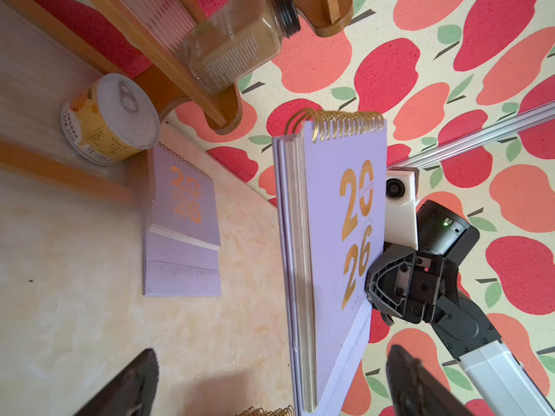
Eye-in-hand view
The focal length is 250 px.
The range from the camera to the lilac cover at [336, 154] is 4.6 inches.
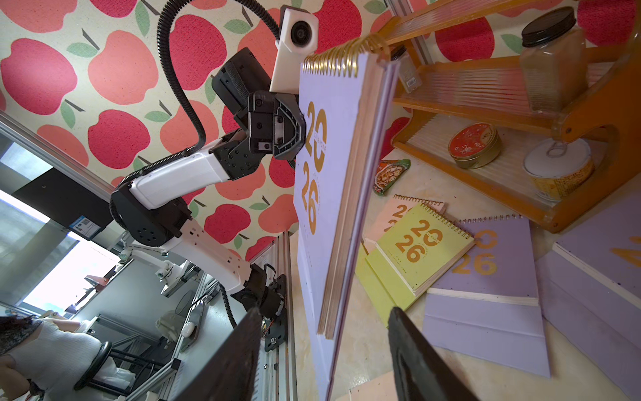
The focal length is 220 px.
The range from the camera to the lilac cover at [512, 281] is 12.8 inches.
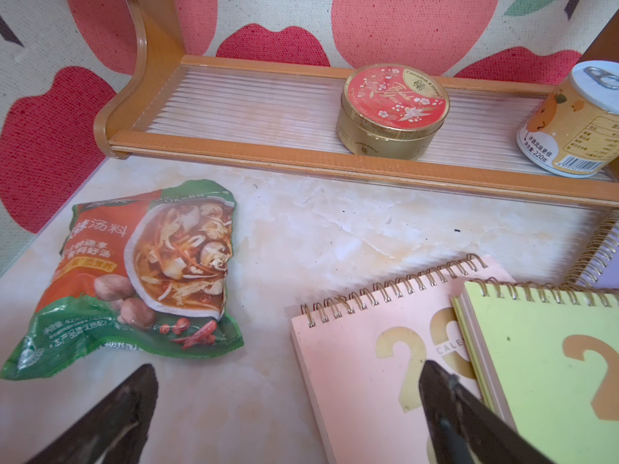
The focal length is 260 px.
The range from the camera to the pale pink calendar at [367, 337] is 6.3 inches.
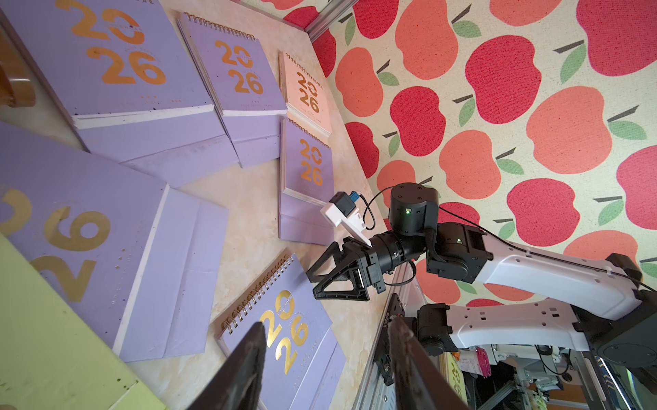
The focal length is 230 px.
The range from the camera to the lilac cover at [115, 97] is 8.9 inches.
